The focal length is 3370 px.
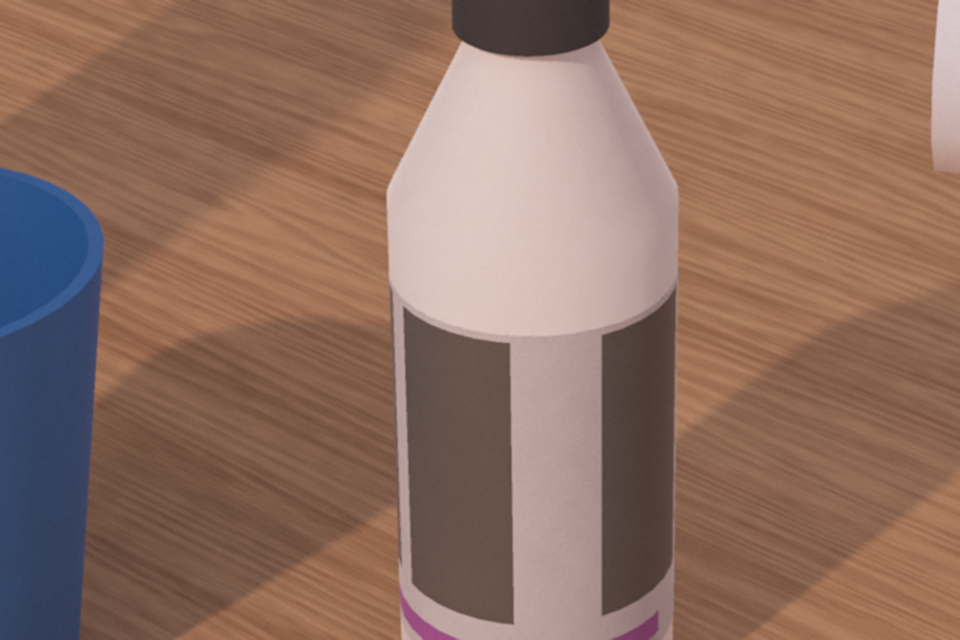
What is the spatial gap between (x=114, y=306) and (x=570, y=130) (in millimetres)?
248

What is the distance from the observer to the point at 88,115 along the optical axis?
0.948 metres

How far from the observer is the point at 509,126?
63.0 centimetres

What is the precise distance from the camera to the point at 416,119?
943mm

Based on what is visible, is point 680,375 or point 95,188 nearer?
point 680,375

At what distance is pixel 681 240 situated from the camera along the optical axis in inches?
34.52

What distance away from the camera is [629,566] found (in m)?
0.673

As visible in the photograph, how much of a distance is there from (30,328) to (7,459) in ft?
0.095

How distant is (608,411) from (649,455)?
18 mm

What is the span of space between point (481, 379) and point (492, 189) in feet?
0.127

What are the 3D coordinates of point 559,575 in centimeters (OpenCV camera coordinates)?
(1.6, 5.1, 66.6)

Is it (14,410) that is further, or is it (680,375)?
(680,375)

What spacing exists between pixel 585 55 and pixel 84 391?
12.2 centimetres

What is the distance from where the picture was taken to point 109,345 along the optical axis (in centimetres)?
83.4

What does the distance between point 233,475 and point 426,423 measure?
129 mm

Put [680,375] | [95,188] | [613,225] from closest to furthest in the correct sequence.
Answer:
1. [613,225]
2. [680,375]
3. [95,188]

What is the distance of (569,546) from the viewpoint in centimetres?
66.3

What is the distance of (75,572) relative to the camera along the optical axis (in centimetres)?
69.0

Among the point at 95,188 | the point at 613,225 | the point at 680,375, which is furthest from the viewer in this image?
the point at 95,188

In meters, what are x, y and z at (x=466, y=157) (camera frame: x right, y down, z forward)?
(-0.003, -0.031, 0.634)

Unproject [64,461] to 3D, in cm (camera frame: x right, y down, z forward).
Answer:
(-8.2, 2.8, 66.7)

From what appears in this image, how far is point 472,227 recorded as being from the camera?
63.3 centimetres
